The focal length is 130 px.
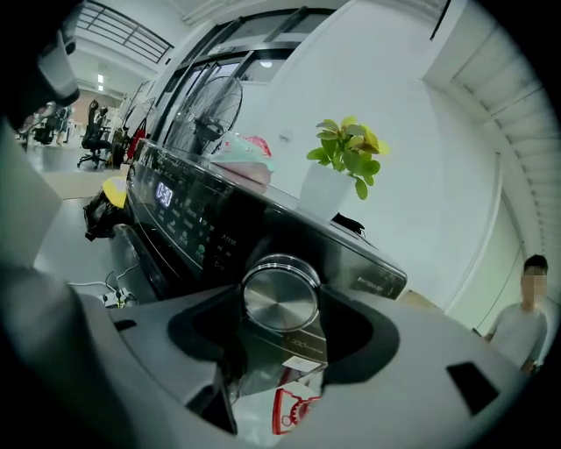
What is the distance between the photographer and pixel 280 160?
34.81 inches

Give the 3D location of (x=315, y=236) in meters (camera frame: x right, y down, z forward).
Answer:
(0.028, 0.011, 0.101)

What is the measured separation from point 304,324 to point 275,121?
1140mm

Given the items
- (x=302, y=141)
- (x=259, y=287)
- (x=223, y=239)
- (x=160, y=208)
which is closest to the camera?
(x=259, y=287)

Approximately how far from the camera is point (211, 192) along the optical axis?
117 millimetres

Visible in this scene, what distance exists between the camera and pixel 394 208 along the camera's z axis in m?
0.701

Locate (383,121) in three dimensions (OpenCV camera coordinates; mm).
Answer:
(712, -694, 633)

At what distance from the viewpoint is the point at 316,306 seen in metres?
0.085

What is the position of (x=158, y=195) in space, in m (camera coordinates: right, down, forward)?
(-0.167, -0.037, 0.143)

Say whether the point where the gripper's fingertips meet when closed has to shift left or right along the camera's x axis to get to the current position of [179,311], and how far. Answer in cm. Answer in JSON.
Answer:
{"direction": "left", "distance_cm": 3.7}

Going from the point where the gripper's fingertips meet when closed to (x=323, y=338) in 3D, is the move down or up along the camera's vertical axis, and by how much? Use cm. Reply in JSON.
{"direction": "down", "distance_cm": 6.3}

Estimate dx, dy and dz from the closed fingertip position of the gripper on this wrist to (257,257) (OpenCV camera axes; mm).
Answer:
(-12, -23, 4)

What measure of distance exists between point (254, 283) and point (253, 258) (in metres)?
0.023

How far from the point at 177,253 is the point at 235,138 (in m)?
0.271

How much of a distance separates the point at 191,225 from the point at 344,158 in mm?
191

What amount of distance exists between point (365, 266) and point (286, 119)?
3.559 ft

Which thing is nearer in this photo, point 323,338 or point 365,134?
point 323,338

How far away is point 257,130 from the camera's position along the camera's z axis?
90.3 centimetres

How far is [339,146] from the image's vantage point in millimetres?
158

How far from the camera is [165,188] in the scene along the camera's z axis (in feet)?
0.450

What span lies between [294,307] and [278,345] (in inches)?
2.99

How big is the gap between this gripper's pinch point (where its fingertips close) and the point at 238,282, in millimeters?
32

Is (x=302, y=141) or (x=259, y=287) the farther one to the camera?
(x=302, y=141)

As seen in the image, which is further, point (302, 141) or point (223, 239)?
point (302, 141)

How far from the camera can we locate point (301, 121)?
0.805m

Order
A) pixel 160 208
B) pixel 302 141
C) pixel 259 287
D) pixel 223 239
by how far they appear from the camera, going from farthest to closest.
1. pixel 302 141
2. pixel 160 208
3. pixel 223 239
4. pixel 259 287

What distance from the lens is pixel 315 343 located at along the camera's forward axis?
4.15 inches
